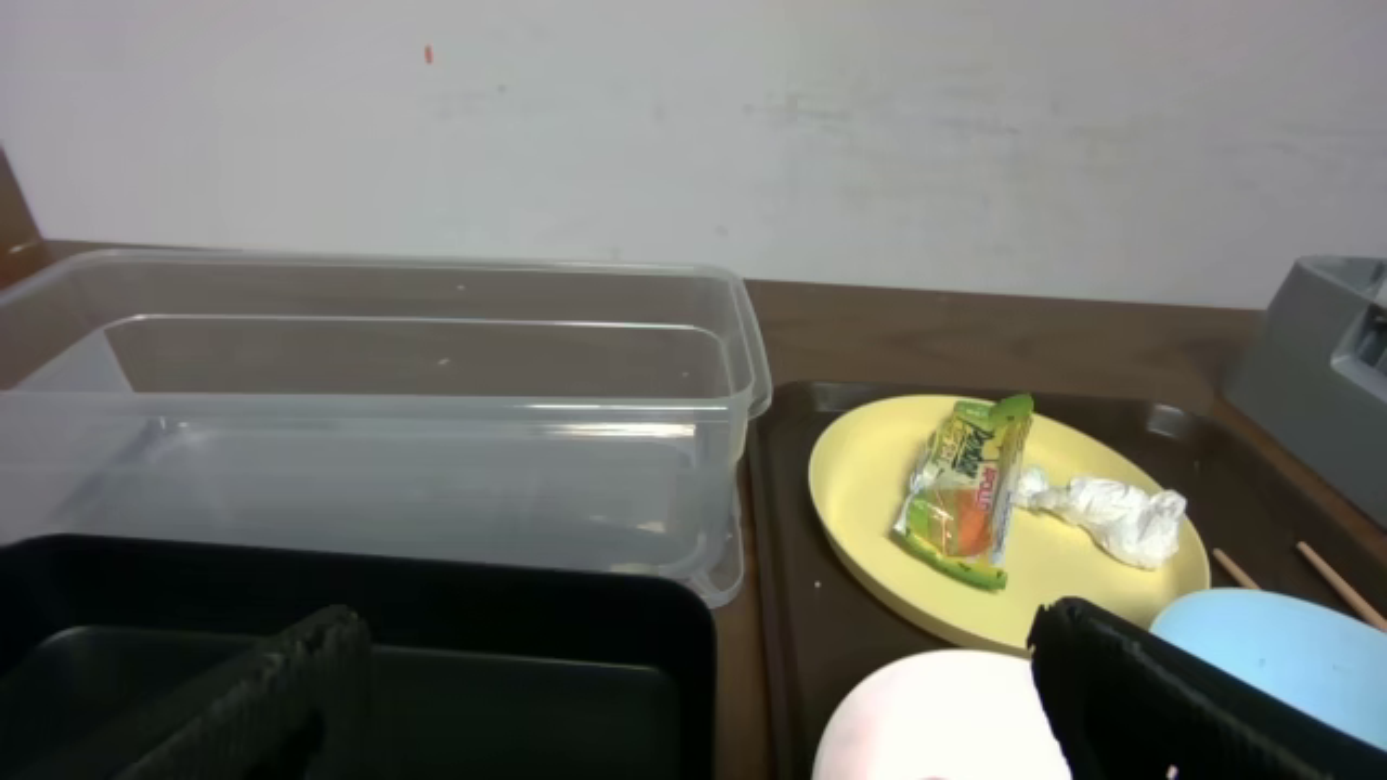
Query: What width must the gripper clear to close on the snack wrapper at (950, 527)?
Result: 5.1 cm
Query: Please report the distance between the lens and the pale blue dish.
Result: 26.3 cm
